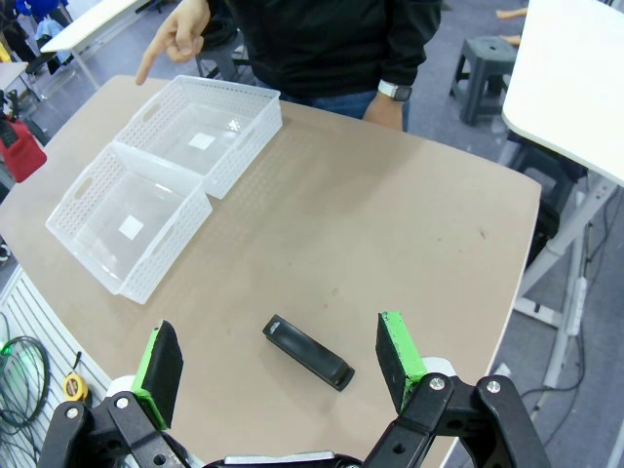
**Question:** Need depth of the stapler at column 307, row 354 from the camera. [inches] Leave out the unit.
**Answer:** 15.3

**Question:** When you look at this photo, can you tell me which of the two, point column 459, row 175 or point column 553, row 343, is positioned farther away from the camera that took it?
**Answer:** point column 553, row 343

**Question:** So how far away from us is point column 587, row 107 in this picture (inches)? Leave out the unit.
**Answer:** 21.9

**Question:** Can you tell how far point column 358, row 247 is from the camera (inches)? Leave out the unit.
**Answer:** 19.2

**Question:** How far is point column 175, row 89 from me, looking through this camera (inches)? Leave out the unit.
**Answer:** 26.8

**Question:** How far away does point column 565, row 381 sit from the point where this was shot (inches)? Leave out the unit.
**Answer:** 41.9

